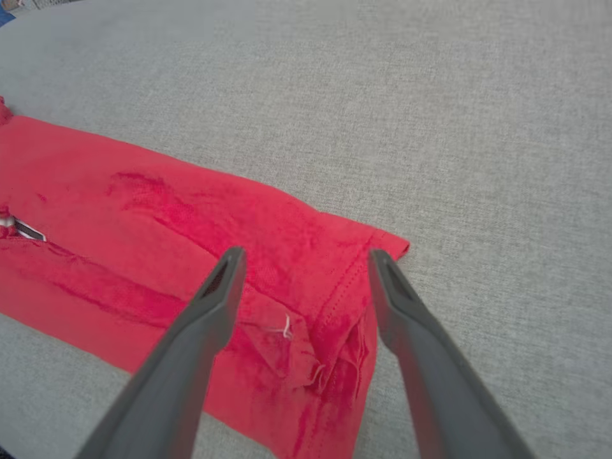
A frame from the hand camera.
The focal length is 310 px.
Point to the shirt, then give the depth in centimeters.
(143, 223), 19.7 cm
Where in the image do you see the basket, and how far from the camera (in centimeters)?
basket not visible
